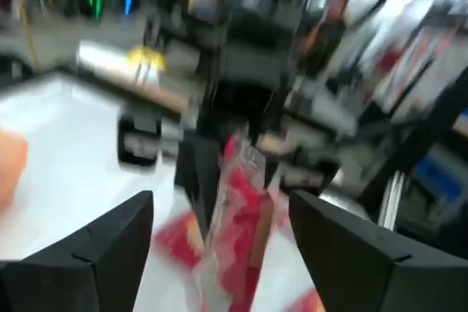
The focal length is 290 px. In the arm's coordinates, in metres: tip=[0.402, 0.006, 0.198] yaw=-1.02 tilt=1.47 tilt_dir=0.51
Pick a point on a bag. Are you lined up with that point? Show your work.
Bag: at (237, 211)
Spot straight below the gripper: below the image
Gap right in the image ~ 0.007 m
Gap up in the image ~ -0.002 m
Image right, in the arm's axes = (cos(yaw), sin(yaw)) = (cos(-1.02), sin(-1.02)) = (0.523, -0.852)
Image up, in the arm's axes = (-sin(yaw), cos(yaw)) = (0.852, 0.523)
Move = gap right * image right + gap up * image up = 0.007 * (0.523, -0.852) + (-0.002) * (0.852, 0.523) = (0.002, -0.007) m
New position = tip + move = (0.402, 0.006) + (0.002, -0.007) = (0.404, -0.001) m
Length of the move = sqrt(0.002**2 + (-0.007)**2) = 0.007 m
Lined up (within 0.02 m)? 0.007 < 0.02, so yes
